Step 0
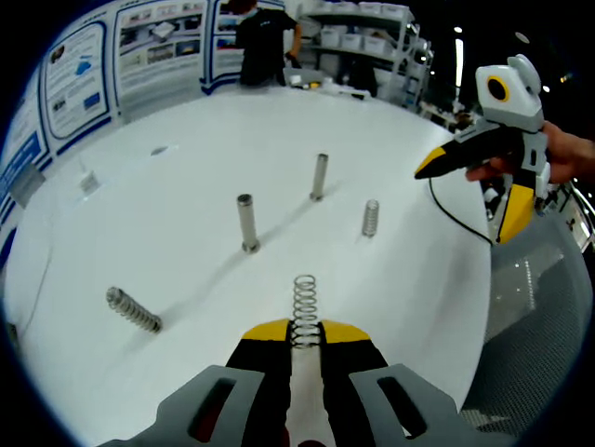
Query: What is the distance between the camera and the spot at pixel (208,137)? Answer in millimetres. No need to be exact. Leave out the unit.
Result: 354
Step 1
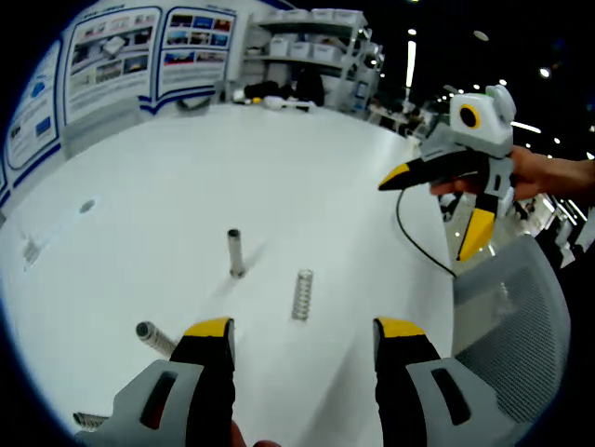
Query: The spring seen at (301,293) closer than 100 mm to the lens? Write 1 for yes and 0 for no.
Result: 0
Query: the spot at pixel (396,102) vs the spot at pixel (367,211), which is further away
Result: spot at pixel (396,102)
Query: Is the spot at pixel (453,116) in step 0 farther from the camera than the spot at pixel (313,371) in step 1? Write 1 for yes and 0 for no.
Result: 1
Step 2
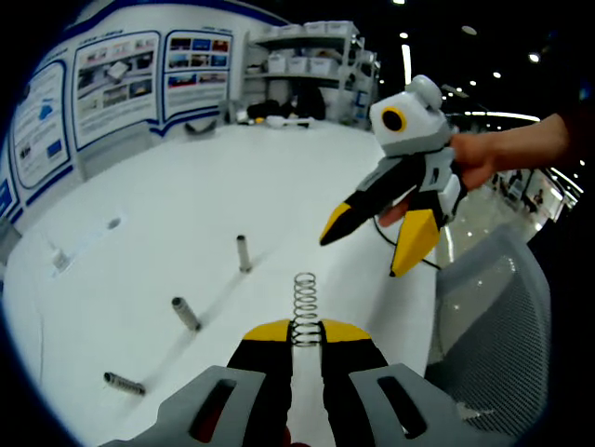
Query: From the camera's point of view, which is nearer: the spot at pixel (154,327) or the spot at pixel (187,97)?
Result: spot at pixel (154,327)
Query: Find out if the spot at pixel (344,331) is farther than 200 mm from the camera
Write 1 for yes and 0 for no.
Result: 0
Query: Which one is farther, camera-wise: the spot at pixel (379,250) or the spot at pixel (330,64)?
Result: spot at pixel (330,64)
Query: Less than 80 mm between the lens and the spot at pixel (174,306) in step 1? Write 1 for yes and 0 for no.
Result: 0
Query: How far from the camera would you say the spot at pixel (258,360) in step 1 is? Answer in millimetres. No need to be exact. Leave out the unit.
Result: 134
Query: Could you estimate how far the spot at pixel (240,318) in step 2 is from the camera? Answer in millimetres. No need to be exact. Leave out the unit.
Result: 202
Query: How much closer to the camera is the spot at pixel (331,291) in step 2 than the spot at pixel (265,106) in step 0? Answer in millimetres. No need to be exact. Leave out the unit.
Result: 324
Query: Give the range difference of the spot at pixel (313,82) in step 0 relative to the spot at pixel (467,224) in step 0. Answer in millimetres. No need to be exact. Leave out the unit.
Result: 776
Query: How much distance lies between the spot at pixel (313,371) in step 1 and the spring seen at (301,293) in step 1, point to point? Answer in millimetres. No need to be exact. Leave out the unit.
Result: 79
